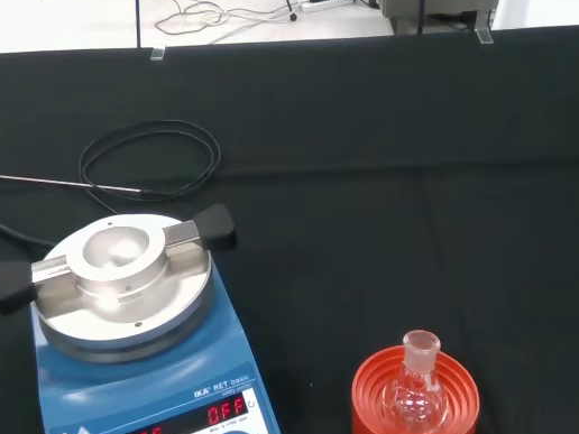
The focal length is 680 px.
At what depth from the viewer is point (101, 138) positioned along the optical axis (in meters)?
0.862

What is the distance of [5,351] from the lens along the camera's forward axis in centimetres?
61.9

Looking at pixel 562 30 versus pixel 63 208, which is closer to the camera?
pixel 63 208

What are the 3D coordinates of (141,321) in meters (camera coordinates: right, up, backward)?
(-0.111, -0.079, -0.523)

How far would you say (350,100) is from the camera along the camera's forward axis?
0.918 m

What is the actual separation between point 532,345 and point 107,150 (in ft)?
1.746

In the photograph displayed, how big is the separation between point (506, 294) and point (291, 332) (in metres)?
0.210

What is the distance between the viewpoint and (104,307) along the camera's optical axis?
1.729 feet

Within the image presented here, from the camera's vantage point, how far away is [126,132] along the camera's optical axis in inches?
34.31

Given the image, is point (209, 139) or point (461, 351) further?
point (209, 139)

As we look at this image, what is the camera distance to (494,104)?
0.902 meters

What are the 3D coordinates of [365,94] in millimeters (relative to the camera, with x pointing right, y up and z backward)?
(103, 167, -929)

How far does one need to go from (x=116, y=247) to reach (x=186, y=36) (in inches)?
84.61

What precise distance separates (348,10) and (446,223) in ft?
7.075

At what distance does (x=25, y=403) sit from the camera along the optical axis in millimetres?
579

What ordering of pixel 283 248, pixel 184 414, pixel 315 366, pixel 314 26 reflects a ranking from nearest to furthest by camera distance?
pixel 184 414 → pixel 315 366 → pixel 283 248 → pixel 314 26

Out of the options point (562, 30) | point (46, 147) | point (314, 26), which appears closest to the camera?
point (46, 147)

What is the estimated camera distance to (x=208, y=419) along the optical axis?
19.99 inches

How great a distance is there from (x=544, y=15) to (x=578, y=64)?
971 millimetres

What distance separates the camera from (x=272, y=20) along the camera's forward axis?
2.662 m

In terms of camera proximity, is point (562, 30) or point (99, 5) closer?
point (562, 30)

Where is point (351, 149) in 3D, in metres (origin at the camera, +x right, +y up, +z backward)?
(0.076, 0.083, -0.835)

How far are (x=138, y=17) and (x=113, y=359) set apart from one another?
2.337m
